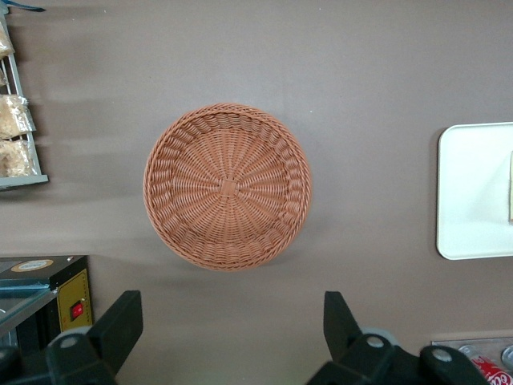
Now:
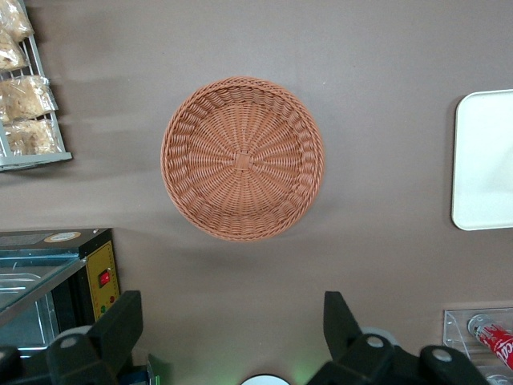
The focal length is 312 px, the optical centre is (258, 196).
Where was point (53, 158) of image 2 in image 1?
[27, 181]
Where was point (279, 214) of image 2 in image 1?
[265, 242]
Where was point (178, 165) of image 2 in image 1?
[161, 190]
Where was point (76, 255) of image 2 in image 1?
[46, 286]
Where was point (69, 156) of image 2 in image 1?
[45, 178]
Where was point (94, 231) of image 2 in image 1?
[68, 258]
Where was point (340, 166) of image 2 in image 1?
[326, 194]
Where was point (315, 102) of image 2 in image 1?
[302, 130]
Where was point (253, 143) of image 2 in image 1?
[240, 169]
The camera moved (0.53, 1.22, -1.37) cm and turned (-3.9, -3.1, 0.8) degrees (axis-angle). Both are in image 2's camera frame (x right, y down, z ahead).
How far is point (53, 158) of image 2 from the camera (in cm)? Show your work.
Same point in image 1: (27, 181)
Lens distortion: small
Corrected for the turn = (27, 181) rotated by (3.9, 3.1, -0.8) degrees = (51, 164)
Shift in y = 164 - 158 = 6 px, too small to triangulate
Depth by eye ≈ 56.6 cm
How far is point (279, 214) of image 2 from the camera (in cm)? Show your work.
Same point in image 1: (265, 242)
Lens distortion: small
Corrected for the turn = (265, 242) rotated by (3.9, 3.1, -0.8) degrees = (282, 220)
Shift in y = 220 - 214 = 6 px, too small to triangulate
Depth by eye ≈ 59.5 cm
